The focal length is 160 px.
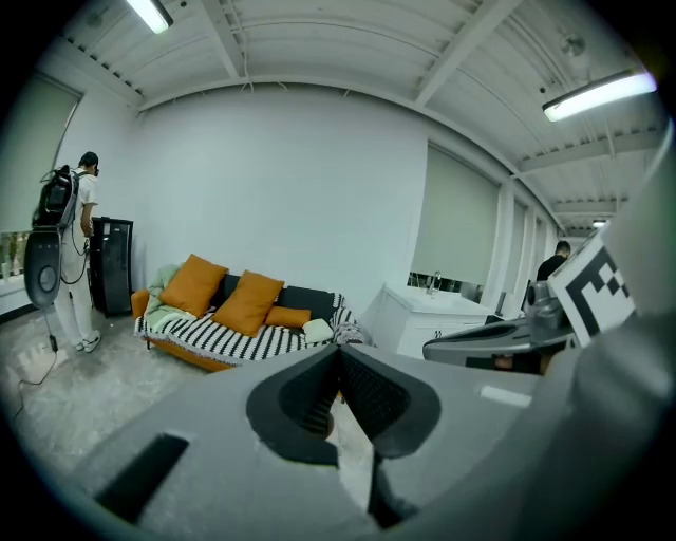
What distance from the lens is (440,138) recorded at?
1.418 m

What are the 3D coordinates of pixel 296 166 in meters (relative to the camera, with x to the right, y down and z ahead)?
(-0.386, -0.918, 1.275)

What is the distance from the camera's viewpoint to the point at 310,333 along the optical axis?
3.547 feet

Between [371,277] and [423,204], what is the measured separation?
0.982m

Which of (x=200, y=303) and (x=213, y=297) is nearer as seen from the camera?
(x=200, y=303)

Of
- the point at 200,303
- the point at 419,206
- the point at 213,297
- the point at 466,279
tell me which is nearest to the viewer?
the point at 200,303

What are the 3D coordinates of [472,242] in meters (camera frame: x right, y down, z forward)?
(1.772, -0.335, 1.739)

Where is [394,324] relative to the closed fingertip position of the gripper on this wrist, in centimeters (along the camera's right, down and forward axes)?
(44.8, 41.7, 111.8)

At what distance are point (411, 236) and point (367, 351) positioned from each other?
1.602 m

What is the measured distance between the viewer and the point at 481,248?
5.847ft

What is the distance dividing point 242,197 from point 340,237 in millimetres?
984

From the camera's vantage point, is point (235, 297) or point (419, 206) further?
point (419, 206)

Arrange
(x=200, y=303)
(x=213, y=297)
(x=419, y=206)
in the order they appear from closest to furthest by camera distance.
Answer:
(x=200, y=303)
(x=213, y=297)
(x=419, y=206)

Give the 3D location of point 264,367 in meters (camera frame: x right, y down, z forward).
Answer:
(-0.040, 0.054, 0.073)

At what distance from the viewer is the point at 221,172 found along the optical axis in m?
1.192

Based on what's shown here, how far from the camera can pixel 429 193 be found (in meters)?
1.544

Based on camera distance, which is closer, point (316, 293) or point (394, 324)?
point (394, 324)

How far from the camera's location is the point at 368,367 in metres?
0.077

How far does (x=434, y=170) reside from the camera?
1.530 metres

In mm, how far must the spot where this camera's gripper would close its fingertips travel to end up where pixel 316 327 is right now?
1112

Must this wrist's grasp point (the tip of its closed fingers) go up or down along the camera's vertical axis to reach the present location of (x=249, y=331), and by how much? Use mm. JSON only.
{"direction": "down", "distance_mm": 387}

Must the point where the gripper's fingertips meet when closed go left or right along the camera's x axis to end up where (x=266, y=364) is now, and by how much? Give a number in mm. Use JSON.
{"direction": "left", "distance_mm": 49}

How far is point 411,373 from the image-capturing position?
0.066 meters

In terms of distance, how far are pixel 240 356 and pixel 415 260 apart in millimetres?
1738

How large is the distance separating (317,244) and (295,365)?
4.451 feet

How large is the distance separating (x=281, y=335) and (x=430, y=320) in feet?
3.686

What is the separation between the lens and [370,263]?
1479 millimetres
